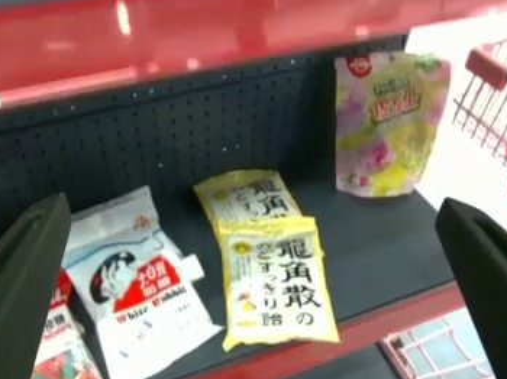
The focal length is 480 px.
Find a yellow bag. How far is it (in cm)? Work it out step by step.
Location: (277, 300)
Edges: (225, 286), (325, 279)
Span in the image = √((325 − 225)² + (286 − 279)²) = 100 px
Real span ≈ 12.2 cm
Depth = focal length × real span / span in the image = 480 × 12.2 / 100 = 58.6 cm
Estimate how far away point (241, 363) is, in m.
0.533
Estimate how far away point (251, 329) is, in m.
0.536
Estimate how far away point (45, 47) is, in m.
0.212
